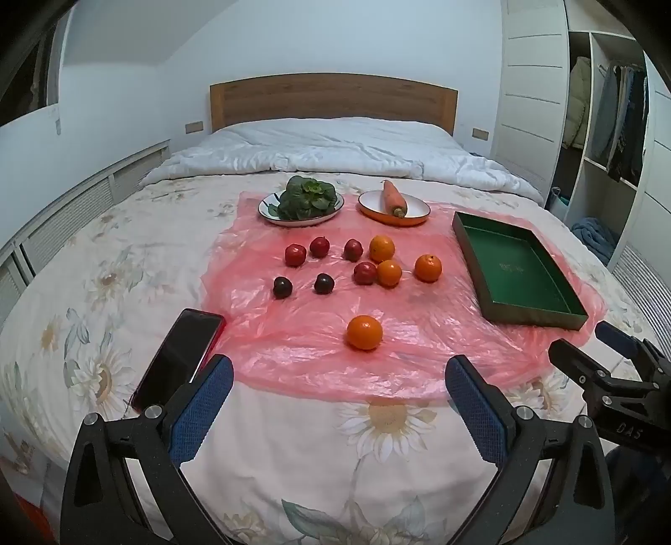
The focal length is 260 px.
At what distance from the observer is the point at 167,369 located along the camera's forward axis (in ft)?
0.80

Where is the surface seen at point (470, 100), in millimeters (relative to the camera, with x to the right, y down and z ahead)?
(1081, -1472, 1480)

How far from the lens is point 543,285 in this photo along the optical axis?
38.2cm

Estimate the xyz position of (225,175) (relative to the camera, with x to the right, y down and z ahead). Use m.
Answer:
(-0.408, -0.394, 0.829)

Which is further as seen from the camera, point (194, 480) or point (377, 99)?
point (377, 99)

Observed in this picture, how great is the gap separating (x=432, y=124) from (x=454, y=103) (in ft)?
1.18

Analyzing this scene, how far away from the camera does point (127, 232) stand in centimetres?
48.7

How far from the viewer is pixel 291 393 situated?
0.24 meters

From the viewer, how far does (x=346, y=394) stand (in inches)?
9.39

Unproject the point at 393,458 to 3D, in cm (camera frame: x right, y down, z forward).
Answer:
(5.1, 15.8, 18.9)

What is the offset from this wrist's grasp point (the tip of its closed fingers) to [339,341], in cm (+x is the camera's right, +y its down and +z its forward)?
(0.4, 3.2, 15.9)

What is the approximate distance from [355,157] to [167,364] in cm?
88.9

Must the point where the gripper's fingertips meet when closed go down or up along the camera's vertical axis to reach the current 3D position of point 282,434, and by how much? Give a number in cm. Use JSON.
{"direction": "down", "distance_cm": 10.7}

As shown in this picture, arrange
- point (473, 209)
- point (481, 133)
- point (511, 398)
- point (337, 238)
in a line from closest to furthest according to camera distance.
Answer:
point (511, 398), point (337, 238), point (473, 209), point (481, 133)

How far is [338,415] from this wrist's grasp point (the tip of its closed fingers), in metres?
0.13

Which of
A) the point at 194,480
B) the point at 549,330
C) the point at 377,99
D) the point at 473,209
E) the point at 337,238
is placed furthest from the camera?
the point at 377,99

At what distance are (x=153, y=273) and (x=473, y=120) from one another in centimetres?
232.9

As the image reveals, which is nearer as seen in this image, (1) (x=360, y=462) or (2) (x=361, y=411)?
(1) (x=360, y=462)

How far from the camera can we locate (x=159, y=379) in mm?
232

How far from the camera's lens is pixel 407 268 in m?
0.41

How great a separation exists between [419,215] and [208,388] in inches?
23.03

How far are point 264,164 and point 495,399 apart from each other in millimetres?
946

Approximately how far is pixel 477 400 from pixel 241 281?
1.091ft

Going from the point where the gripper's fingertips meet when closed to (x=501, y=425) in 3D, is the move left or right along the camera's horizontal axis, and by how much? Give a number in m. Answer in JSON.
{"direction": "right", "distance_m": 0.051}

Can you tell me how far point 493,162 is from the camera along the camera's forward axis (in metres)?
1.02

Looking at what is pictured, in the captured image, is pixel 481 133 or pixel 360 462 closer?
pixel 360 462

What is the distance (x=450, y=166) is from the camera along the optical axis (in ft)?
2.86
